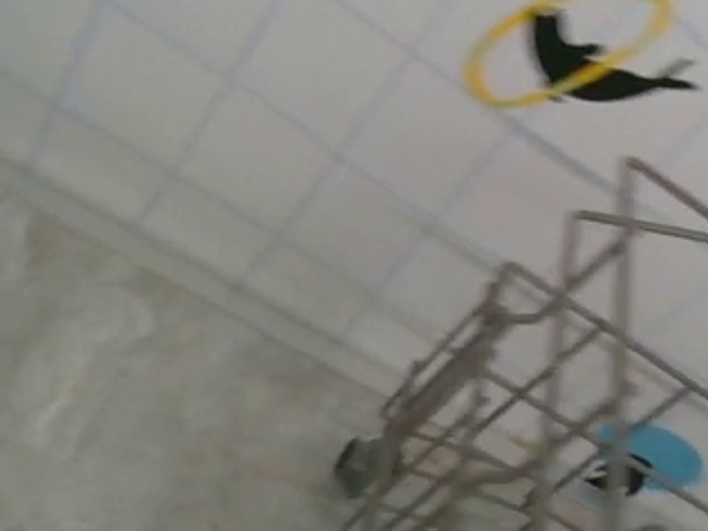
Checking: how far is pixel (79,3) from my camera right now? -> Approximately 49.0 cm.
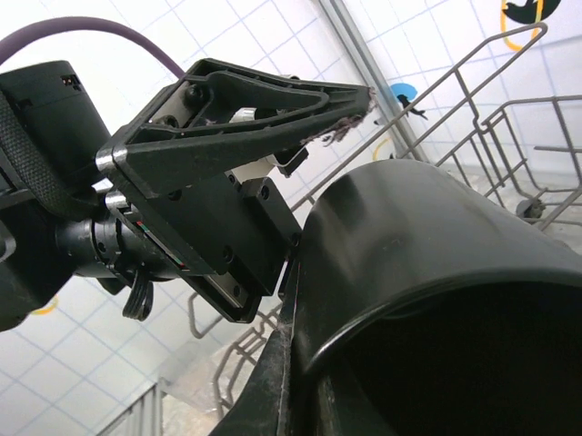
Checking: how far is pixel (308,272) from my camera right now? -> Approximately 9.2 cm.
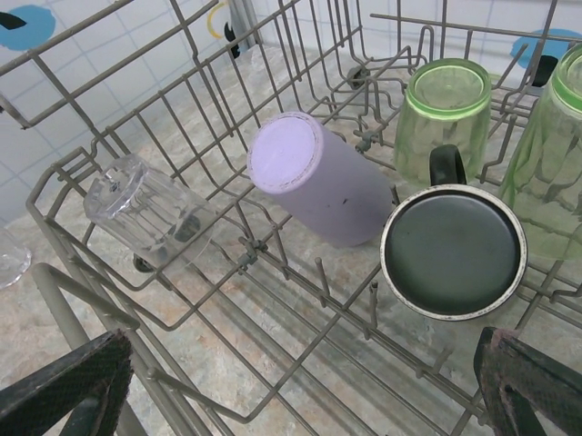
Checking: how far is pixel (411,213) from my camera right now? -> Approximately 22.0 cm.
